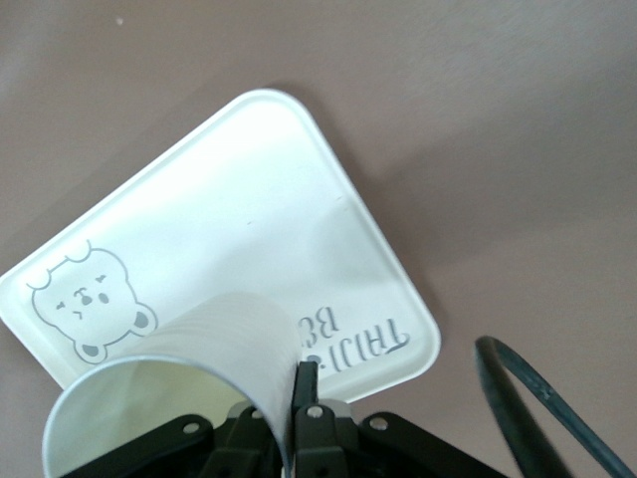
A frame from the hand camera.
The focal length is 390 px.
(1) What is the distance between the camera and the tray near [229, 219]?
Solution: 0.269 meters
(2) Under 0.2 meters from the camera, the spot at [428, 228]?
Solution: nope
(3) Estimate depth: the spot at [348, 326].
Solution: 0.280 meters
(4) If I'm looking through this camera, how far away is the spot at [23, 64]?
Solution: 0.260 meters
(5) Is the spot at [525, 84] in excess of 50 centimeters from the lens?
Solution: nope
